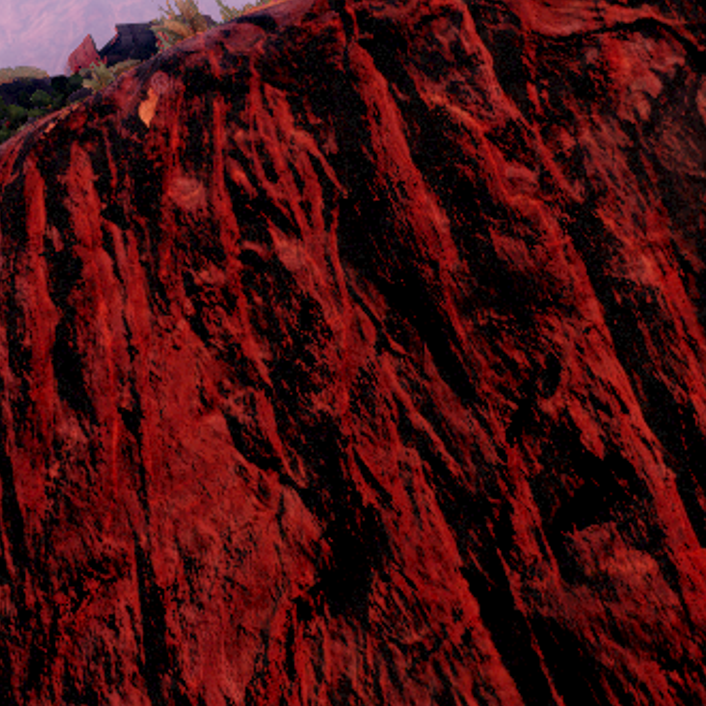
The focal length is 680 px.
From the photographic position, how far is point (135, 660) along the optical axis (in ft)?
7.85

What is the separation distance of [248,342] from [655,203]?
147 centimetres

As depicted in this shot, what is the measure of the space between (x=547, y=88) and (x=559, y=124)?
0.16 meters

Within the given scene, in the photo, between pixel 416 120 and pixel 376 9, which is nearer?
pixel 416 120

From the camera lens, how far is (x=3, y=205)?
11.1 ft

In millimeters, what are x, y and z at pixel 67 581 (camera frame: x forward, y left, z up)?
(2558, 1100, -872)

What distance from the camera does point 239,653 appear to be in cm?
228

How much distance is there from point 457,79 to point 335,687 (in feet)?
7.04

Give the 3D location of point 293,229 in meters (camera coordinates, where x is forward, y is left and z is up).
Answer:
(2.54, 0.23, 0.47)

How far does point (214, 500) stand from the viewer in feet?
8.10

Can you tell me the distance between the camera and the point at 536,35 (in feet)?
8.33

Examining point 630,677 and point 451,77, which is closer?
point 630,677

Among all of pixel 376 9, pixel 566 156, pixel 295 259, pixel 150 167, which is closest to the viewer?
pixel 566 156

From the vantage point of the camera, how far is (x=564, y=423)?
2.24 meters

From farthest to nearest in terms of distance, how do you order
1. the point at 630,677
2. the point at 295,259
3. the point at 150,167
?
1. the point at 150,167
2. the point at 295,259
3. the point at 630,677

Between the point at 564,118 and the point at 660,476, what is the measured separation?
1.22 m

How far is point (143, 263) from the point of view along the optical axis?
9.30 ft

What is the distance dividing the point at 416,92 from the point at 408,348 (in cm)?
98

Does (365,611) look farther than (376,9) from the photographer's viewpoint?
No

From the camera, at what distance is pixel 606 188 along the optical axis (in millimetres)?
2271

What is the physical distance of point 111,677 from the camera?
2.40 m

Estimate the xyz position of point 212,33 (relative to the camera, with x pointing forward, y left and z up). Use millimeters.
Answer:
(3283, 698, 1575)

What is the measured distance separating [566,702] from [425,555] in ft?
1.86
